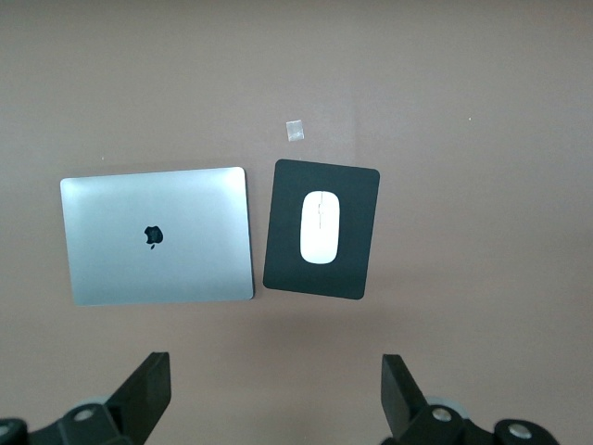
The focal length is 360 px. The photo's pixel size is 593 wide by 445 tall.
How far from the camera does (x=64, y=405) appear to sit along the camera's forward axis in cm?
62.6

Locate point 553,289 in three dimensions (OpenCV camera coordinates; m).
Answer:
(0.396, 0.098, 0.555)

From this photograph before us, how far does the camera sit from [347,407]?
0.594 m

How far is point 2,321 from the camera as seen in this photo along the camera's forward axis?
619 millimetres

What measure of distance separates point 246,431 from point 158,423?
0.507 feet

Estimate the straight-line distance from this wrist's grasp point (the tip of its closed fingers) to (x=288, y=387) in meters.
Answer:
0.480

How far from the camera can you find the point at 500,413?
57.9cm

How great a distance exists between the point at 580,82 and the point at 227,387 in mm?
725

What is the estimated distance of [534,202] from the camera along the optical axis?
0.544m

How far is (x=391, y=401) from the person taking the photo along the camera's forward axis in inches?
5.21

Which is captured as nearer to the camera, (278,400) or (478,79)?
(478,79)

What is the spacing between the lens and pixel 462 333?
570 mm

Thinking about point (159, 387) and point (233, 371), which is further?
point (233, 371)

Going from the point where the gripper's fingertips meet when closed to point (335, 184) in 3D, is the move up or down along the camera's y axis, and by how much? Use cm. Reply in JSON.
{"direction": "up", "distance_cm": 12.8}

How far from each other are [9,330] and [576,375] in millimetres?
947

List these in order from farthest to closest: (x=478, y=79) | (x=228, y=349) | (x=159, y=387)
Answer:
(x=228, y=349), (x=478, y=79), (x=159, y=387)

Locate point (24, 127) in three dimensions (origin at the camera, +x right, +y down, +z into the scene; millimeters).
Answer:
(-450, -162, 583)

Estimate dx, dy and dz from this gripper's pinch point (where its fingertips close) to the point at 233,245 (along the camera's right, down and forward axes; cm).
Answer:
(-9.5, -3.3, 40.6)

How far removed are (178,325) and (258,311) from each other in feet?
0.453

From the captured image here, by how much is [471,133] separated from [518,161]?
8.3cm

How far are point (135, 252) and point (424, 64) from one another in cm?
53.9

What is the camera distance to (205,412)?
61.1 cm

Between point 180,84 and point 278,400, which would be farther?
point 278,400

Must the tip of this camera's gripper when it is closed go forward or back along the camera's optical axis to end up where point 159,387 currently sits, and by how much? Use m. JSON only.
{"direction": "back", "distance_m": 0.023}

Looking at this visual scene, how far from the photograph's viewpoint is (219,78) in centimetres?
55.6

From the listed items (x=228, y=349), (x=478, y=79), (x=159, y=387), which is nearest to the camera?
(x=159, y=387)

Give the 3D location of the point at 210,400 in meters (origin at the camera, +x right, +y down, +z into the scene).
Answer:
(-0.151, 0.295, 0.608)
